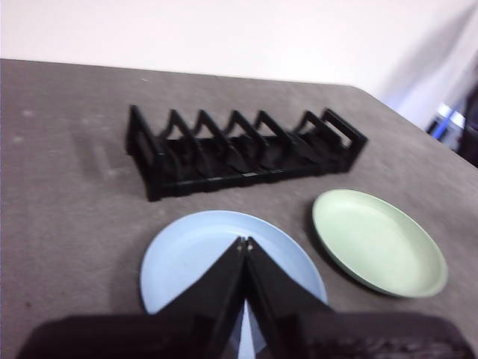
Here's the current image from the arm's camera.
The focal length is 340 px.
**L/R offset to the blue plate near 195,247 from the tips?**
59 mm to the left.

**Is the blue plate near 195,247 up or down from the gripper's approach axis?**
Down.

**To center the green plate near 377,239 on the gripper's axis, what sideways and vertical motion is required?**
203 mm to the right and 196 mm down.

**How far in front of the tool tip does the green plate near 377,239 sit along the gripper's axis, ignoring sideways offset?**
About 341 mm.

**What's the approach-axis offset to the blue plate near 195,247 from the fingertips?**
About 235 mm.

